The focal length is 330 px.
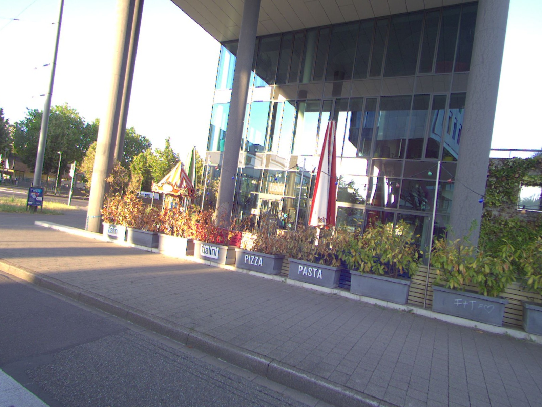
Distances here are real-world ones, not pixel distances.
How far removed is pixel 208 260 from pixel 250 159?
10.7 meters

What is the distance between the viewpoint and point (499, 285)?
543 centimetres

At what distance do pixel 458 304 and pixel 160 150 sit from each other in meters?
30.1

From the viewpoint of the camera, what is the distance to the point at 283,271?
24.6 ft

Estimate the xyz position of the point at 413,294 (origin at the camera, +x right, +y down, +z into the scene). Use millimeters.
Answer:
(2643, 1632, 6272)

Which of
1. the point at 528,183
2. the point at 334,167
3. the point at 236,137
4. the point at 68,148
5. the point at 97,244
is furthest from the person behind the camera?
the point at 68,148

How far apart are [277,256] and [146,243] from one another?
12.9 ft

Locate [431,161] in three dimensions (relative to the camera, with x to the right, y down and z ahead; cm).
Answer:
(646, -160, 1385)

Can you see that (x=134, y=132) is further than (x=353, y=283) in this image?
Yes

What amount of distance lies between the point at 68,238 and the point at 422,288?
913cm

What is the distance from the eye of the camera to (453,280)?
5.63 m

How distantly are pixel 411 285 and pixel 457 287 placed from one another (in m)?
0.80

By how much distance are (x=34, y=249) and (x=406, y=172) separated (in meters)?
13.2

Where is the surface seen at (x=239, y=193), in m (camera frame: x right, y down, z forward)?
(-1.72, -0.53, 18.15)

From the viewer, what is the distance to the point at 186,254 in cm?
827

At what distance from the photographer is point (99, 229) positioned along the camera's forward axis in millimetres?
11268

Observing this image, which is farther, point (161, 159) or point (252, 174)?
point (161, 159)

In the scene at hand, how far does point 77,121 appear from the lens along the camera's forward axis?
227 feet

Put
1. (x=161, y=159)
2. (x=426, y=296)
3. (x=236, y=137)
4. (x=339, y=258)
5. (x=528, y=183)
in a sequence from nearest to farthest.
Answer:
(x=426, y=296)
(x=339, y=258)
(x=236, y=137)
(x=528, y=183)
(x=161, y=159)

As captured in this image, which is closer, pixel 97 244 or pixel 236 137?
pixel 97 244

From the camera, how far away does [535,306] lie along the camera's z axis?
16.6 ft

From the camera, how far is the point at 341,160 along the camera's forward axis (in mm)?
15577

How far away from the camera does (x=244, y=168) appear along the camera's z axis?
1806 cm
